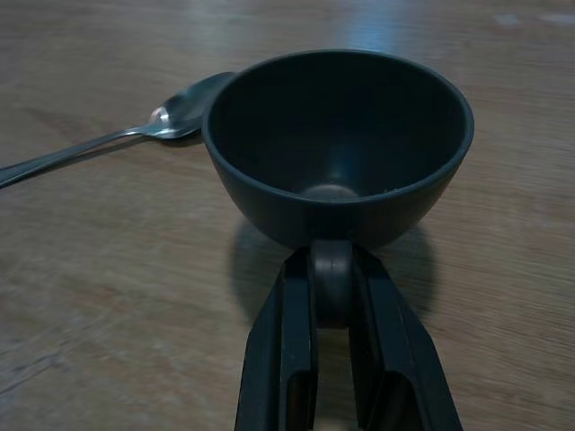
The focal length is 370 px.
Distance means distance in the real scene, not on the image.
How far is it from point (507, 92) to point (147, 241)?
9.96 inches

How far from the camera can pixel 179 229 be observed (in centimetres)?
18.5

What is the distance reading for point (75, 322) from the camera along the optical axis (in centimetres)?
15.6

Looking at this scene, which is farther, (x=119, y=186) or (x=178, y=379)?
(x=119, y=186)

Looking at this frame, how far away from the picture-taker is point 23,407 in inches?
5.38

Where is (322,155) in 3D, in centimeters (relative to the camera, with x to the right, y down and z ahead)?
(1.6, -2.6, 16.8)

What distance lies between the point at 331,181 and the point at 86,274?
0.121 metres

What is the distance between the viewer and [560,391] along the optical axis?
5.29 inches

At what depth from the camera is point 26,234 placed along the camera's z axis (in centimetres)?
18.5

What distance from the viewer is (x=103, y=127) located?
24.7cm

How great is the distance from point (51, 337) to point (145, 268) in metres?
0.045

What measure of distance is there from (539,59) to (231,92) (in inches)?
10.59

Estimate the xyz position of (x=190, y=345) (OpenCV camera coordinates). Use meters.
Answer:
(-0.039, 0.054, 0.149)

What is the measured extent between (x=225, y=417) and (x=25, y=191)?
0.535 feet

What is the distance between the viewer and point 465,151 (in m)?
0.102

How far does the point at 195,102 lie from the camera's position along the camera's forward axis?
24.2 centimetres

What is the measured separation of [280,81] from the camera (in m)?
0.148

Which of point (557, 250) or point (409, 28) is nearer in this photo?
point (557, 250)

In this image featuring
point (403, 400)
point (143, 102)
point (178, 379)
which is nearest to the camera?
point (403, 400)

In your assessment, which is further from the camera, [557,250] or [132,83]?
[132,83]

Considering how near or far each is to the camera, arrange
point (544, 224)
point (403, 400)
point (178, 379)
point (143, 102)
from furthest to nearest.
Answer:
point (143, 102) > point (544, 224) > point (178, 379) > point (403, 400)

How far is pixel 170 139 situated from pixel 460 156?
17.3 centimetres

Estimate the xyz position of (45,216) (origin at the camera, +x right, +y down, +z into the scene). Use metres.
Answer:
(-0.126, 0.002, 0.192)
